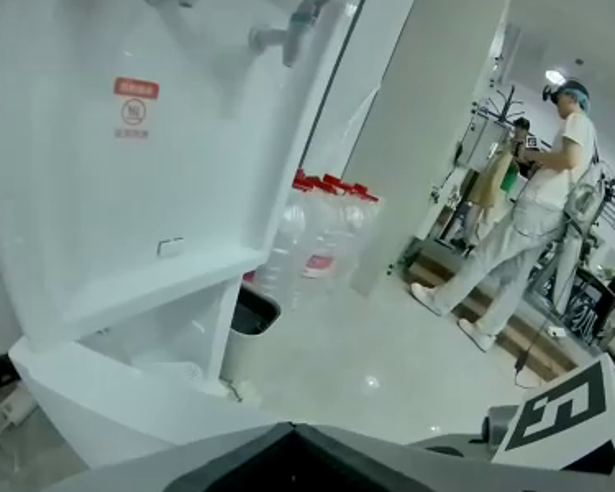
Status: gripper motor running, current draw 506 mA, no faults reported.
Find the distance between the dispenser at pixel (128,133) and the camera. Measure in inches.
6.1

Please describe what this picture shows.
A tilted view of a room shows a white water dispenser, a group of clear plastic bottles with red tops, a bin, and a person in a white shirt and light trousers standing near some equipment.

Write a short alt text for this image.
Water dispenser and bottles in a tilted room view

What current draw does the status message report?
506 mA

Estimate the distance from the camera to the spot at pixel (127,243). Measure in inches.
7.4

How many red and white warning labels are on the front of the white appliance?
There is one red and white warning label on it.

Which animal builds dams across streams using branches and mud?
The beaver

What depth does the camera see the spot at pixel (417,240) at? Measure in inches.
83.7

The spot at pixel (197,125) vs the spot at pixel (476,302): is the first one nearer the camera?
Yep

